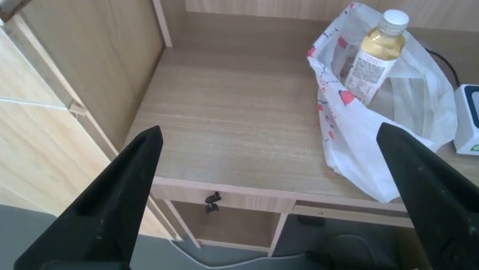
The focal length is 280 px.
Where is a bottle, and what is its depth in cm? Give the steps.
Position in the image: (383, 41)
Edge pixels: (361, 44), (393, 64)
Span in pixels = sqrt((393 - 361)^2 + (64 - 44)^2) = 38 px
Real span: about 5.7 cm
Depth = focal length * real span / span in pixels = 280 * 5.7 / 38 = 42.0 cm
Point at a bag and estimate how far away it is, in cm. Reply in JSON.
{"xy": [412, 104], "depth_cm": 49.7}
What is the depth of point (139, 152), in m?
0.109
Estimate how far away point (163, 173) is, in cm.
43.5
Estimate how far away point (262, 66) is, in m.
0.570
